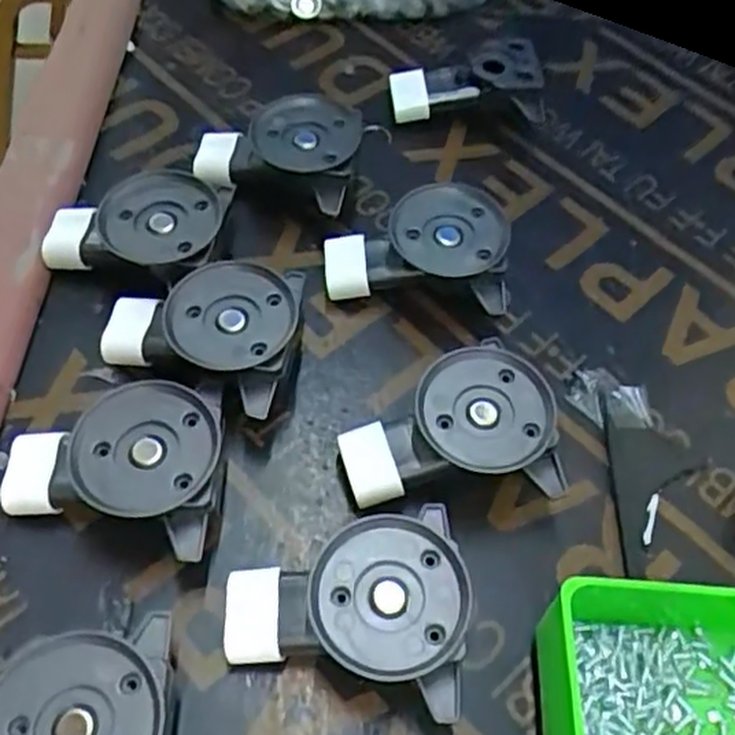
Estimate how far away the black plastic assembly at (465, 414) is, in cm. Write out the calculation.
Opposite edges: (337, 437), (558, 437)
Real size ~ 7.1 cm
Size in the image = 558 - 337 = 221 px
Focal length ~ 770 px
Distance from the camera = focal length * real size / size in the image = 770 * 7.1 / 221 = 24.7 cm
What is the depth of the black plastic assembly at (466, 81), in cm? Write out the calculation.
Opposite edges: (388, 81), (544, 80)
Real size ~ 7.2 cm
Size in the image = sqrt((544 - 388)**2 + (81 - 80)**2) = 156 px
Distance from the camera = focal length * real size / size in the image = 770 * 7.2 / 156 = 35.5 cm
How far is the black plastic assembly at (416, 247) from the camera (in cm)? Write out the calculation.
Opposite edges: (323, 248), (508, 248)
Real size ~ 6.9 cm
Size in the image = 508 - 323 = 185 px
Distance from the camera = focal length * real size / size in the image = 770 * 6.9 / 185 = 28.7 cm
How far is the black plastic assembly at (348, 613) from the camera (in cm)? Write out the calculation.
Opposite edges: (224, 613), (471, 613)
Real size ~ 6.9 cm
Size in the image = 471 - 224 = 247 px
Distance from the camera = focal length * real size / size in the image = 770 * 6.9 / 247 = 21.5 cm
